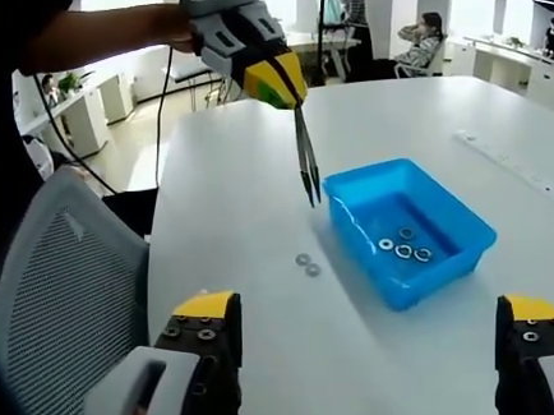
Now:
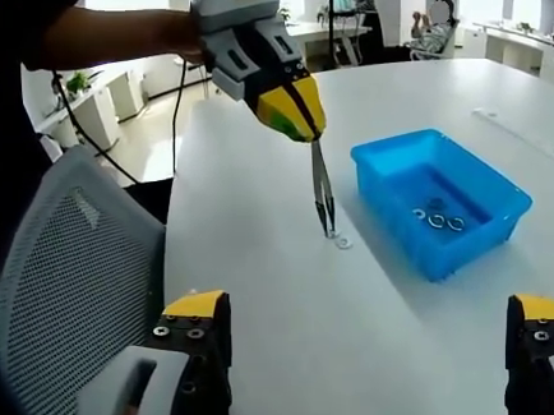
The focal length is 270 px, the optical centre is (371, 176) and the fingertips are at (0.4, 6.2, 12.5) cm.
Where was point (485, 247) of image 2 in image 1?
[451, 278]
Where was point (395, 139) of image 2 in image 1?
[367, 169]
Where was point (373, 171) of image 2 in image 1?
[344, 202]
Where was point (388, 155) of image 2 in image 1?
[360, 184]
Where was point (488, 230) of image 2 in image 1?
[453, 263]
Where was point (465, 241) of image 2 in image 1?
[430, 274]
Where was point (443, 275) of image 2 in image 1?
[407, 305]
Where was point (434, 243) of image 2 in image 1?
[398, 276]
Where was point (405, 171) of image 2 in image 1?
[377, 200]
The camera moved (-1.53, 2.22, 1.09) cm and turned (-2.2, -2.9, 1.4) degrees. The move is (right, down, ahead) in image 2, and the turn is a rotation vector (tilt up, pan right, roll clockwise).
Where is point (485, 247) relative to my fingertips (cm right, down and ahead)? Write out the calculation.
In image 1: (451, 278)
Lens distortion: too large to triangulate
Depth by eye ≈ 22.4 cm
Right of the camera ≈ 10.3 cm
Down from the camera ≈ 6.4 cm
Offset = (right, down, depth) - fingertips = (10.3, 6.4, 22.4) - (0.4, 6.2, 12.5) = (9.9, 0.2, 9.9) cm
Would closing now pinch that exact spot? no
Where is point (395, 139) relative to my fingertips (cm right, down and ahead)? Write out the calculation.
In image 1: (367, 169)
Lens distortion: small
Without the rotation = (367, 169) rotated by (2.2, 2.9, -1.4) degrees = (380, 159)
Shift in y = 159 - 139 = 20 px
Pixels from centre = 159 - 176 = -17 px
Depth = (focal length × move down - pixels from centre × move ahead) / shift = (270 × 2.22 - (-17) × 1.09) / 20 = (599.4 - (-18.53)) / 20 = 617.93 / 20 = 30.9 cm
Right of the camera = (x - centre x) × depth / focal length = (395 - 371) × 30.9 / 270 = 2.7 cm
Down from the camera = (y - centre y) × depth / focal length = (139 - 176) × 30.9 / 270 = -4.2 cm
Offset = (right, down, depth) - fingertips = (2.7, -4.2, 30.9) - (0.4, 6.2, 12.5) = (2.3, -10.4, 18.4) cm
Would closing now pinch that exact spot? no
